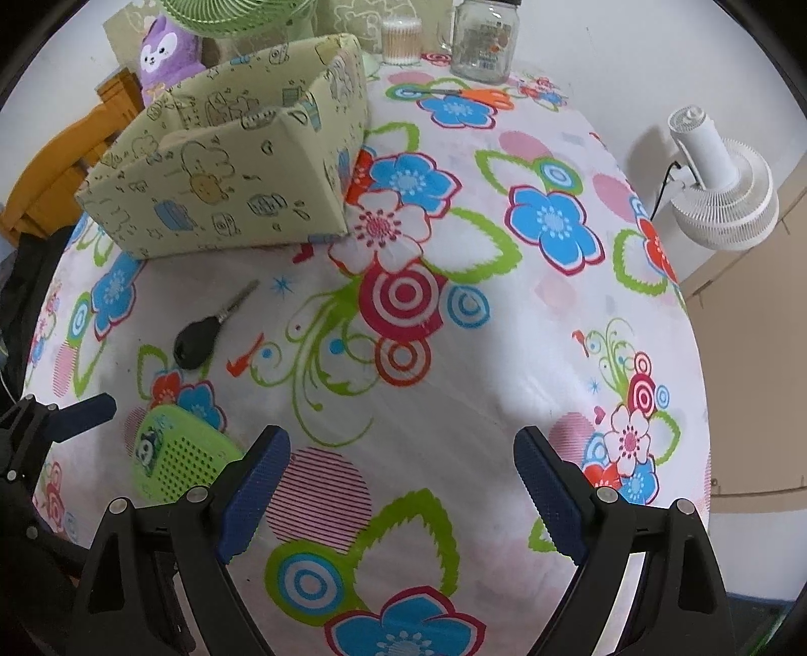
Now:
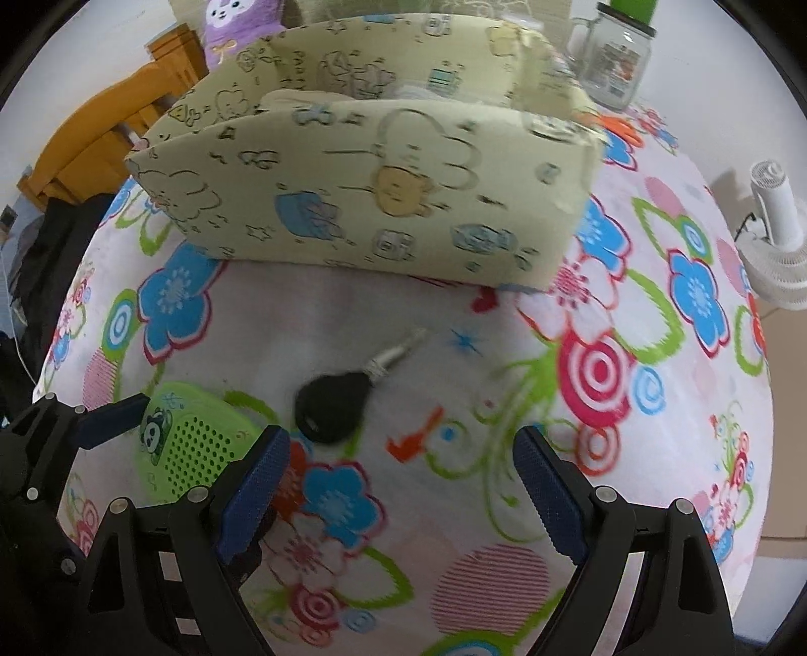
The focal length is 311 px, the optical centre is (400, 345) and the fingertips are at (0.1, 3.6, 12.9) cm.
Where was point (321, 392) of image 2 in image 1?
[189, 333]
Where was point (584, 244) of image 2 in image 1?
[404, 196]
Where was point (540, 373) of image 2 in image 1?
[341, 300]
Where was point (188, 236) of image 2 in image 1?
[120, 245]
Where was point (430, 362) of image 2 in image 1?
[258, 303]
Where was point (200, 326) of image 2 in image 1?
[129, 307]
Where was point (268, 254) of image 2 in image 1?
[166, 249]
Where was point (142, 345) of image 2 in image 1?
[93, 329]
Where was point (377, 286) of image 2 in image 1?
[232, 259]
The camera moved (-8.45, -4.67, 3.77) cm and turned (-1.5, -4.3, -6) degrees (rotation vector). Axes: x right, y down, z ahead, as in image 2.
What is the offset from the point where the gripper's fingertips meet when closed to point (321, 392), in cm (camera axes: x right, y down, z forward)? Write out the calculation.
In image 1: (189, 333)
Lens distortion: too large to triangulate
Estimated depth ≈ 13.9 cm
Right of the camera ≈ -3.7 cm
Down from the camera ≈ 2.2 cm
Offset = (right, down, depth) − fingertips = (-3.7, 2.2, 13.9) − (0.1, 3.6, 12.9) = (-3.8, -1.4, 1.0) cm
Is that point where the fingertips would close? maybe
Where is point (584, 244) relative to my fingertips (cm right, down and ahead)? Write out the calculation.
In image 1: (404, 196)
Lens distortion: too large to triangulate
Estimated depth ≈ 16.0 cm
Right of the camera ≈ 11.3 cm
Down from the camera ≈ -6.2 cm
Offset = (right, down, depth) − fingertips = (11.3, -6.2, 16.0) − (0.1, 3.6, 12.9) = (11.2, -9.8, 3.1) cm
Is that point where the fingertips would close? no
